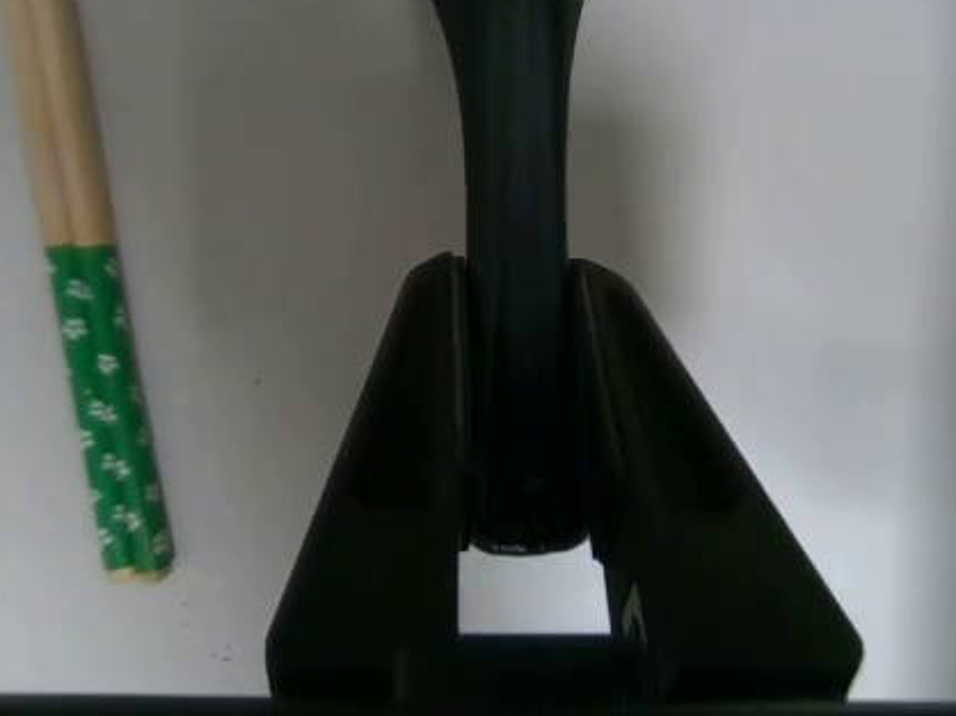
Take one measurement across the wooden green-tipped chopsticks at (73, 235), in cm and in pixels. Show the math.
True size ≈ 1.6 cm
Edges: (41, 241), (113, 228)
Apparent size = sqrt((113 - 41)^2 + (241 - 228)^2) = 73 px
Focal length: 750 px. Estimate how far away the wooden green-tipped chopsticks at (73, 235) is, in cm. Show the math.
Distance = focal length * true size / apparent size = 750 * 1.6 / 73 = 16.4 cm
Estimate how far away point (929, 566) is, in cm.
18.1
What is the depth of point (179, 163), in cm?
16.9
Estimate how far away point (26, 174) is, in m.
0.17
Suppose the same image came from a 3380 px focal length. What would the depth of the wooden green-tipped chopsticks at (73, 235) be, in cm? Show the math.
Distance = focal length * true size / apparent size = 3380 * 1.6 / 73 = 74.1 cm
